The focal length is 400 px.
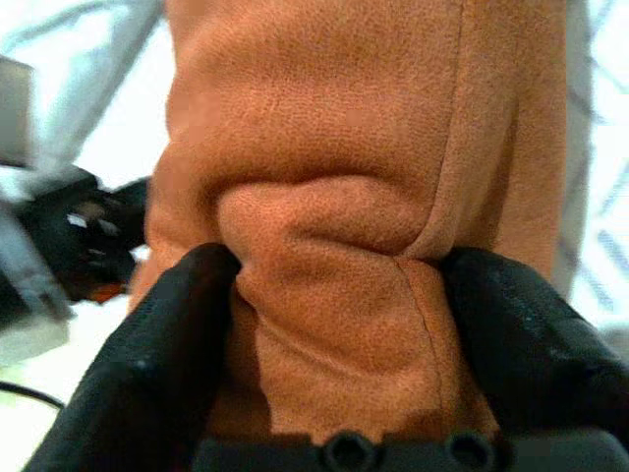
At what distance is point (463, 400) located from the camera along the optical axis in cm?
7.6

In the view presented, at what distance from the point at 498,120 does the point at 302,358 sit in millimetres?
63

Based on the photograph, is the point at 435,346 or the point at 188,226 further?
the point at 188,226

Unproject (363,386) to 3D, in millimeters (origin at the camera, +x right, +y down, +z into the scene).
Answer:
(9, 30, 77)

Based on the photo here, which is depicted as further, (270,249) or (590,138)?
(590,138)

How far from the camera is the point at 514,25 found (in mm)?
76

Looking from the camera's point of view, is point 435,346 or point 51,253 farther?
point 51,253

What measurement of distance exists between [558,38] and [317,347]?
0.08 metres

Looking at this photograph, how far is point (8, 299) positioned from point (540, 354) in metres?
0.16

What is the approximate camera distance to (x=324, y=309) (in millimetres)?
77

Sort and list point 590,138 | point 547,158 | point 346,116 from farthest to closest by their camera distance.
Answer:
point 590,138, point 547,158, point 346,116

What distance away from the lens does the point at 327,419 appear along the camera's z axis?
0.08 meters

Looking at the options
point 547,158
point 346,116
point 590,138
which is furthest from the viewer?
point 590,138

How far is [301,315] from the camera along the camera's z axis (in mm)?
78

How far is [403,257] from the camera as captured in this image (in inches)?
3.20

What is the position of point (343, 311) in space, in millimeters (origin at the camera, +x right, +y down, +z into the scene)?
(5, 15, 76)

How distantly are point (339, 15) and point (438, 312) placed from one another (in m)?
0.06

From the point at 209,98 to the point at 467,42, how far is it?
5.3 cm

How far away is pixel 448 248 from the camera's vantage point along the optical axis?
8.6 centimetres

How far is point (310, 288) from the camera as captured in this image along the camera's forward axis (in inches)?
3.05

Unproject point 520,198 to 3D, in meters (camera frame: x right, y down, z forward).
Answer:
(0.052, -0.009, 0.100)

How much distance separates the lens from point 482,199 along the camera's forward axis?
93mm
